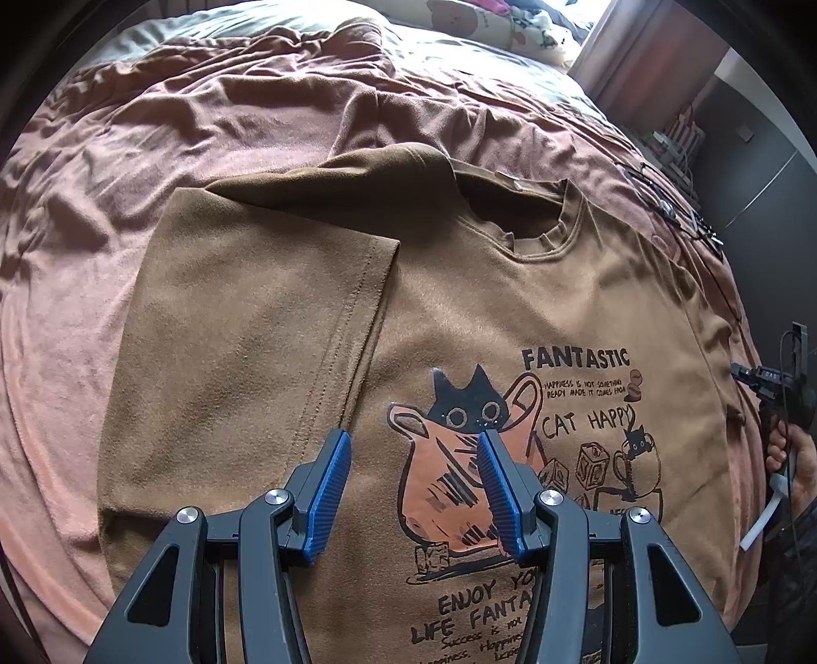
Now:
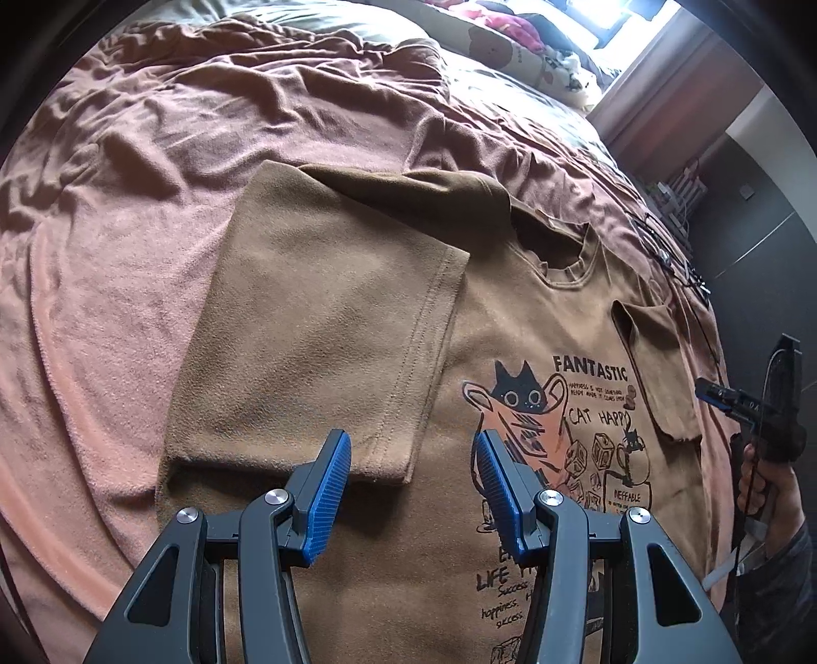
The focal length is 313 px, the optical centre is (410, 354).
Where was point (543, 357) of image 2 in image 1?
[505, 355]
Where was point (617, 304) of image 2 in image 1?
[611, 271]
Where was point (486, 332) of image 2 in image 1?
[422, 335]
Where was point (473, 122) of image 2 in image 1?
[419, 90]
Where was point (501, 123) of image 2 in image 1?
[459, 87]
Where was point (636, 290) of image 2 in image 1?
[636, 250]
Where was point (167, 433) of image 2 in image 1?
[97, 487]
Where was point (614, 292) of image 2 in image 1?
[607, 256]
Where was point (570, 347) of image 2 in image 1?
[546, 334]
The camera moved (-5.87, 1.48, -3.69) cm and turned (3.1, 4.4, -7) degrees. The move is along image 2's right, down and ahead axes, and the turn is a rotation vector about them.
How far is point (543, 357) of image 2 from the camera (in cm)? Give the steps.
Match in image 1: (505, 355)
Lens distortion: too large to triangulate
Depth ≈ 22.4 cm
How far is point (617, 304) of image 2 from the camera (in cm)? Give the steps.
Match in image 1: (611, 271)
Lens distortion: too large to triangulate
Depth ≈ 30.7 cm
